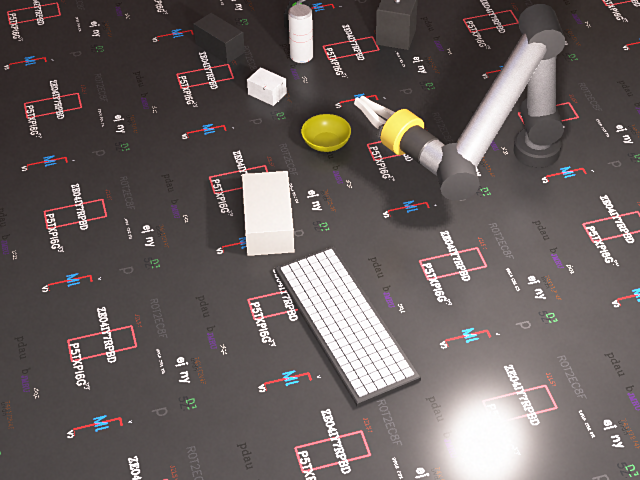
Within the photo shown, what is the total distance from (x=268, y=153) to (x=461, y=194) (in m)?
0.506

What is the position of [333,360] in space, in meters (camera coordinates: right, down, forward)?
(0.025, 0.221, 2.268)

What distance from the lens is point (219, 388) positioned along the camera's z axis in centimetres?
224.6

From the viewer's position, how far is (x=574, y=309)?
2.358m

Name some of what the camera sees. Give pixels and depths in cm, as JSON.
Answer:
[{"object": "keyboard", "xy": [347, 326], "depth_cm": 231.8}]

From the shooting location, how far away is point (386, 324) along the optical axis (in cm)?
234.0

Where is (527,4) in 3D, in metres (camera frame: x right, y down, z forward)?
(0.502, -0.570, 2.994)

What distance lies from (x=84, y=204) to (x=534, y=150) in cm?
94.7

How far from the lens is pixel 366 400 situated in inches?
87.07

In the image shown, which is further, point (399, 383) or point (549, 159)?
point (549, 159)

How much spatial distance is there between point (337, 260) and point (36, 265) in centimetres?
59.7

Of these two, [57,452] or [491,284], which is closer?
[57,452]

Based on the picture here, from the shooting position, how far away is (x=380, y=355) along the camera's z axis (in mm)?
2271

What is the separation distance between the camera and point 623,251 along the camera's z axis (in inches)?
96.64

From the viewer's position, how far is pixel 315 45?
2.901m

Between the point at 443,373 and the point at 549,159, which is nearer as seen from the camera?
the point at 443,373

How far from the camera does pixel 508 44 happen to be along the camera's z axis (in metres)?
2.893

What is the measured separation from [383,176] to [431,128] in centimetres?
18.3
